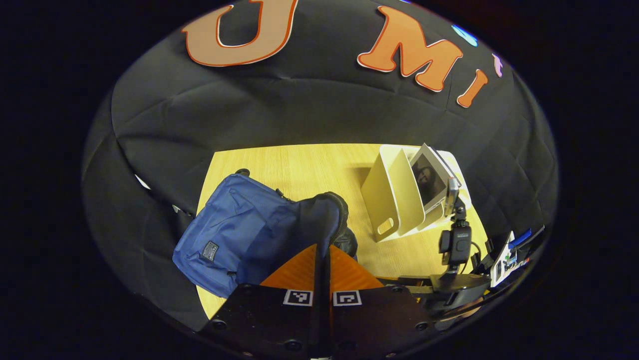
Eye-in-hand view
How far is pixel (399, 150) from where the picture was taken? Tell me briefly. Pixel (399, 150) has a depth from the camera of 16.7 in.
How far is pixel (388, 76) from where the picture was taken? Tell me briefly. Pixel (388, 76) has a depth from the camera of 13.5 in.
How far is pixel (367, 75) from where the picture was taken? Tell me briefly. Pixel (367, 75) has a depth from the camera of 13.5 in.
How far is pixel (370, 238) from where the picture was taken? Tell me briefly. Pixel (370, 238) has a depth from the camera of 17.1 in.
How far is pixel (332, 110) from where the picture was taken? Tell me briefly. Pixel (332, 110) has a depth from the camera of 18.6 in.
